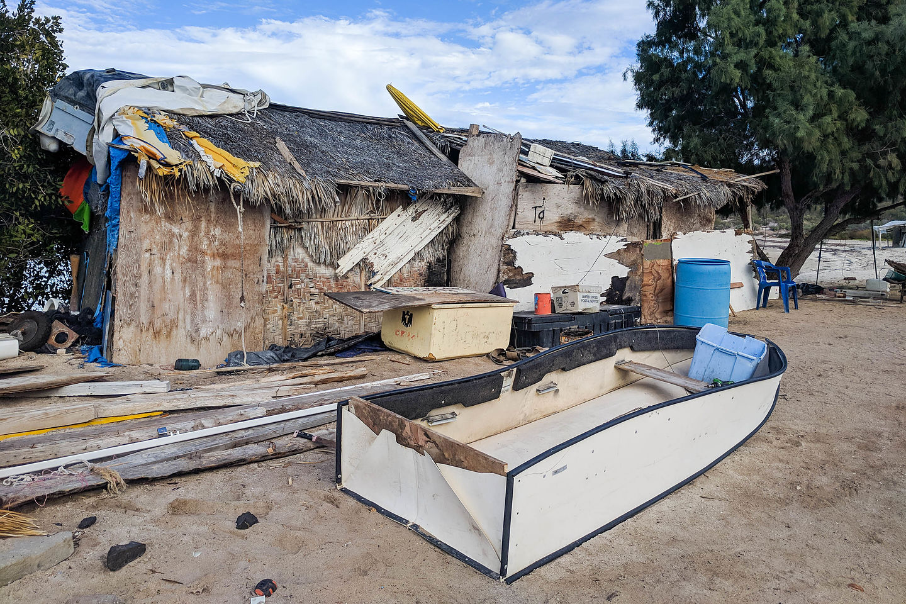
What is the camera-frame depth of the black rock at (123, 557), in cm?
296.3
